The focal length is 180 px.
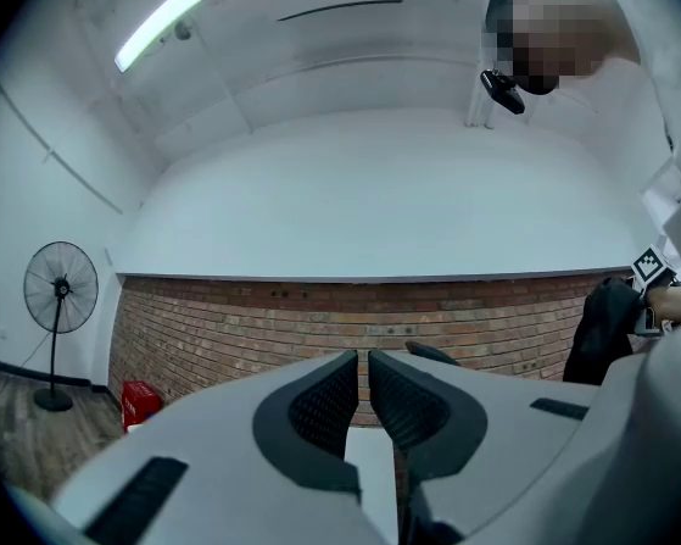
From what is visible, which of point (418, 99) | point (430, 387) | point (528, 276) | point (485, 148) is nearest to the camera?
point (430, 387)

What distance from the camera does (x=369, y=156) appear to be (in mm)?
1095

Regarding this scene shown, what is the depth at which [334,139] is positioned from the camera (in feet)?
4.065

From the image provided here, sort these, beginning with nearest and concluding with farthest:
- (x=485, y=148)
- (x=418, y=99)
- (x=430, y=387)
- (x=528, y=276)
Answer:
1. (x=430, y=387)
2. (x=528, y=276)
3. (x=485, y=148)
4. (x=418, y=99)

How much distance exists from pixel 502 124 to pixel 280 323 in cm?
243.6

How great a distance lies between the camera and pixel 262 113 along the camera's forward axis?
142.8 centimetres

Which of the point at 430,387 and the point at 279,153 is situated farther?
the point at 279,153

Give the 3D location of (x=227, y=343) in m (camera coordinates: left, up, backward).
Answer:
(0.670, -0.418, -0.977)

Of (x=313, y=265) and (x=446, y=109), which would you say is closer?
(x=313, y=265)

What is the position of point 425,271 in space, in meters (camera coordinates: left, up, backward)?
(-0.383, 0.003, -0.773)

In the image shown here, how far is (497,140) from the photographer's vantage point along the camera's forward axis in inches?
37.79

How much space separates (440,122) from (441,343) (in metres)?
1.673

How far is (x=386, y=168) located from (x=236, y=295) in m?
1.225

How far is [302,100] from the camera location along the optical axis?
131.0cm

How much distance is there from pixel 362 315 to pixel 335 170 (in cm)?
92.0

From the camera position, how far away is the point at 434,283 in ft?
2.812

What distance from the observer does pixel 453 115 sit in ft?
3.743

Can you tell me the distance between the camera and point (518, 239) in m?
0.712

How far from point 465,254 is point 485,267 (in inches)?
4.53

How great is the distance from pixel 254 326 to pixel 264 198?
2.671 ft

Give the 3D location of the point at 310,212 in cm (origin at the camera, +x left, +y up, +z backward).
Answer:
(17.8, 34.1, -101.9)

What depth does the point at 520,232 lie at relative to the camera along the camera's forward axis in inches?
28.33

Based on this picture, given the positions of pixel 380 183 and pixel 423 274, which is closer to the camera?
pixel 423 274
